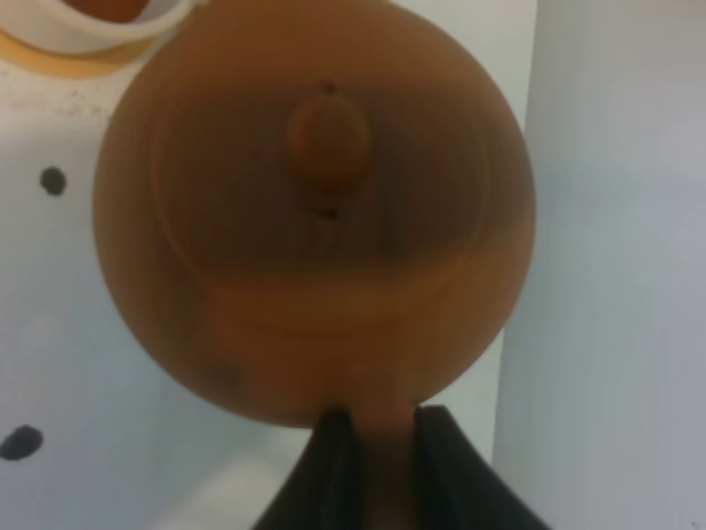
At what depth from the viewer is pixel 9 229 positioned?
191 mm

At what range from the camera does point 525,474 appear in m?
0.432

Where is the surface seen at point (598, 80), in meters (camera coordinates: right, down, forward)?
(0.138, -0.105, 0.383)

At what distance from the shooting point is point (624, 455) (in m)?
0.390

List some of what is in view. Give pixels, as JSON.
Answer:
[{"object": "teapot", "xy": [314, 211]}]

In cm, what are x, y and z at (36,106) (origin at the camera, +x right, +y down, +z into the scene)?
(-8.9, -4.5, 18.9)

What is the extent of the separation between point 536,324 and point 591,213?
3.02 inches

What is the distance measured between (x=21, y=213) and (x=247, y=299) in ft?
0.379

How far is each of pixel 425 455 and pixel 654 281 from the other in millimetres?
317

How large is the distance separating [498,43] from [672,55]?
9.9 centimetres

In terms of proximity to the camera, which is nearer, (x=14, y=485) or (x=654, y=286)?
(x=14, y=485)

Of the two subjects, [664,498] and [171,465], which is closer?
[171,465]

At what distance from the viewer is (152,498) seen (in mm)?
241

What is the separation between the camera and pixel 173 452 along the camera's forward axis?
24.5 cm

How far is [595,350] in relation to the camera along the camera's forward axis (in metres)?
0.400

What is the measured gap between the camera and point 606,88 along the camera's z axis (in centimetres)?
38.1

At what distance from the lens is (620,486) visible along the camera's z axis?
393 mm

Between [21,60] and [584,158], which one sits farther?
[584,158]
